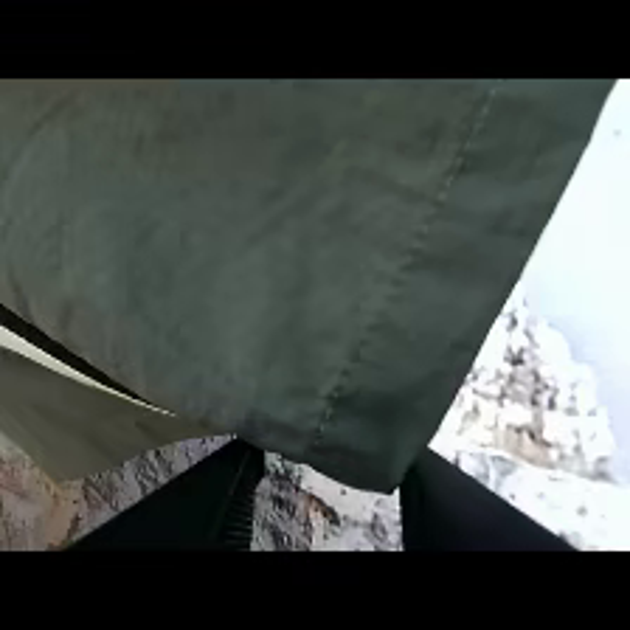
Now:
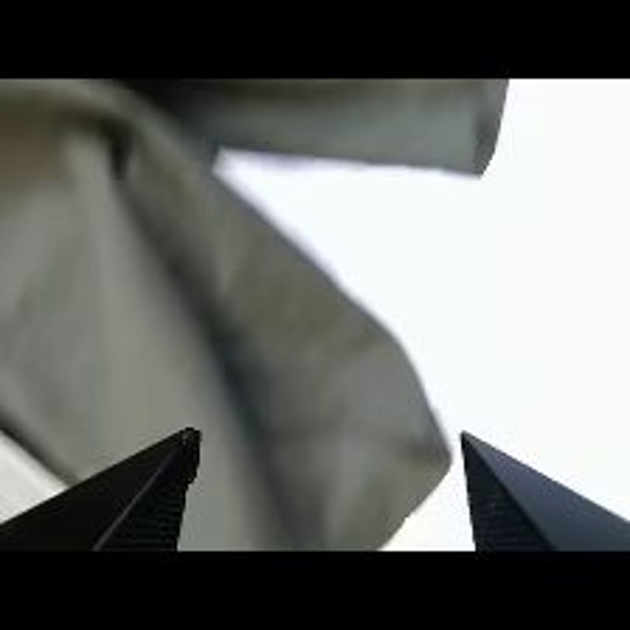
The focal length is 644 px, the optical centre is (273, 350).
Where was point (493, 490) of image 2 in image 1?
on the gripper
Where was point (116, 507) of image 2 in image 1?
on the gripper
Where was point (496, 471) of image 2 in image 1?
on the gripper
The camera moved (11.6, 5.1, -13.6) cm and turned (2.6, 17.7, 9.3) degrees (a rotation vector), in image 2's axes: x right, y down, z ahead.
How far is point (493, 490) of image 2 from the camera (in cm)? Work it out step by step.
In image 1: it moves with the camera, so can't triangulate
Estimated depth ≈ 14.0 cm
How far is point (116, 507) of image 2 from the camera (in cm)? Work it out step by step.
In image 1: it moves with the camera, so can't triangulate
Estimated depth ≈ 11.8 cm
